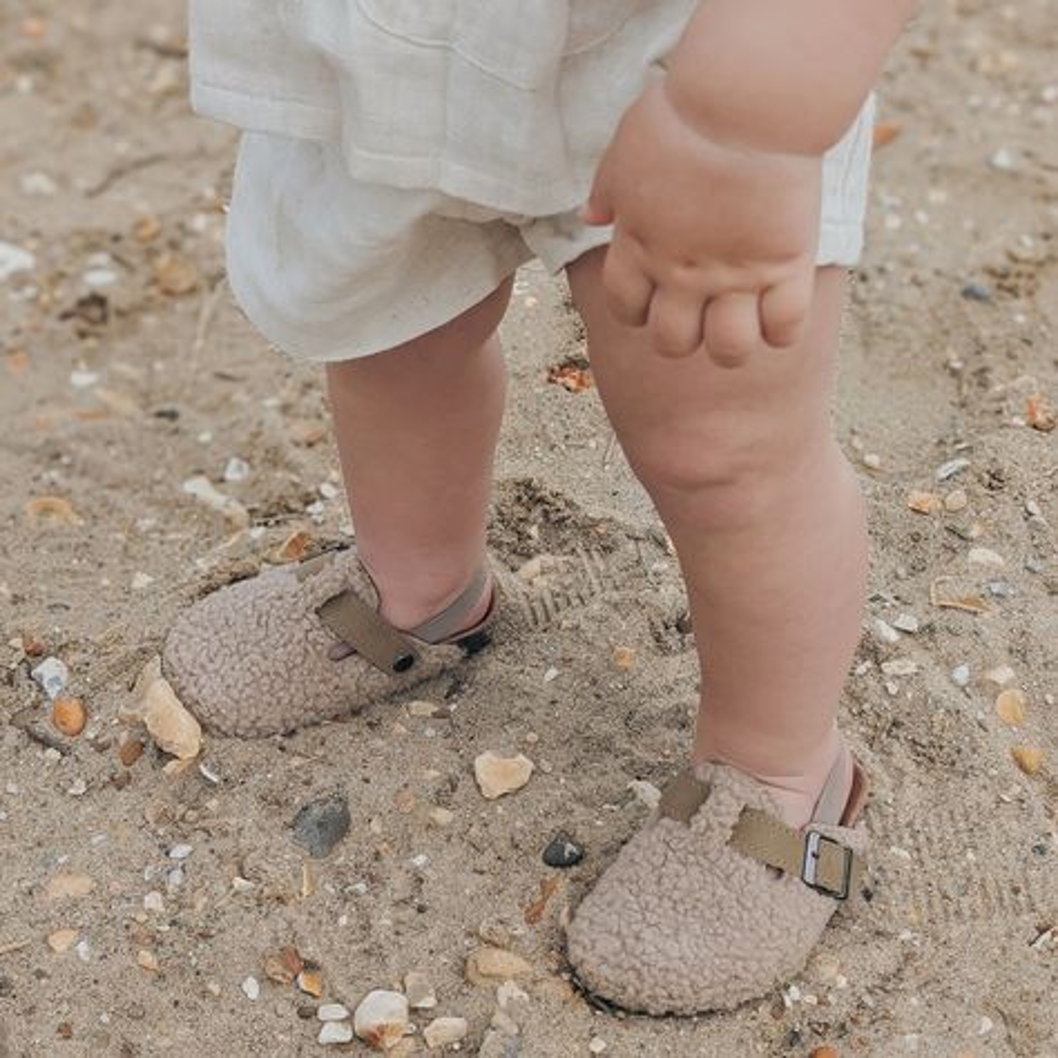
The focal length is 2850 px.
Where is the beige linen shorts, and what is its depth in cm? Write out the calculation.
Position in the image: (420, 244)
Endpoints: (228, 262), (862, 204)
Size in pixels = √((862 - 228)² + (262 - 204)²) = 637 px
True size ≈ 22.9 cm
Depth = focal length × true size / size in pixels = 2850 × 22.9 / 637 = 102.5 cm
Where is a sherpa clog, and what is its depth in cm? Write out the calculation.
Position in the image: (302, 648)
Endpoints: (164, 668), (489, 623)
Size in pixels = √((489 - 164)² + (668 - 623)²) = 328 px
True size ≈ 13.8 cm
Depth = focal length × true size / size in pixels = 2850 × 13.8 / 328 = 119.9 cm
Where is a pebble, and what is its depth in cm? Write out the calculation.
Position in the image: (170, 722)
Endpoints: (150, 686), (193, 760)
Size in pixels = √((193 - 150)² + (760 - 686)²) = 86 px
True size ≈ 3.5 cm
Depth = focal length × true size / size in pixels = 2850 × 3.5 / 86 = 116.0 cm
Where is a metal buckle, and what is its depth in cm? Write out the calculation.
Position in the image: (813, 864)
Endpoints: (809, 831), (842, 898)
Size in pixels = √((842 - 809)² + (898 - 831)²) = 75 px
True size ≈ 2.9 cm
Depth = focal length × true size / size in pixels = 2850 × 2.9 / 75 = 110.2 cm
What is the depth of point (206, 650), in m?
1.200
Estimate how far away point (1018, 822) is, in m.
1.151
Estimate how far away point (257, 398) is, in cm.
147.0
